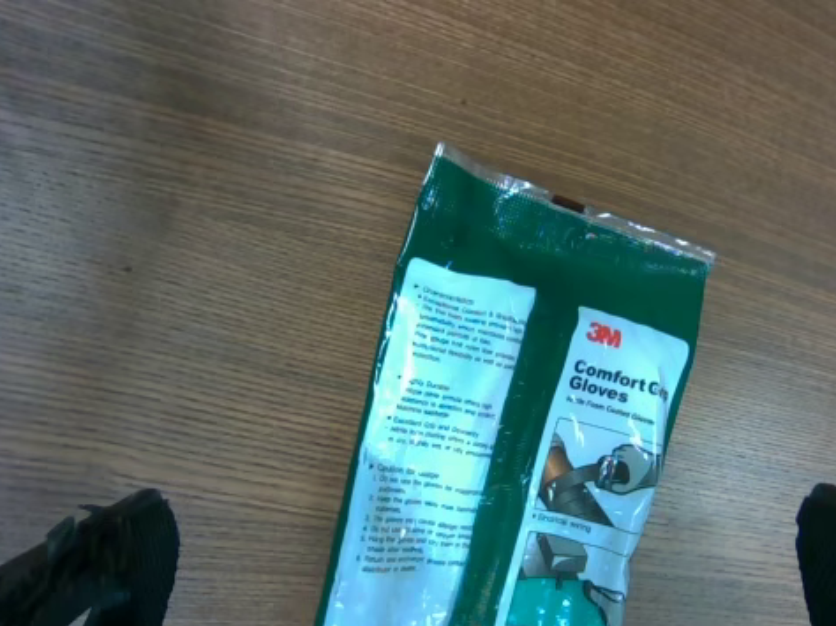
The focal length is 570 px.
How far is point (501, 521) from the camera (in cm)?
22.4
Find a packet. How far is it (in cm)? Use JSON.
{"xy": [537, 346], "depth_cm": 22.9}
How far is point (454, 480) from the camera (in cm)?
21.7
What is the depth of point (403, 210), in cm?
22.9
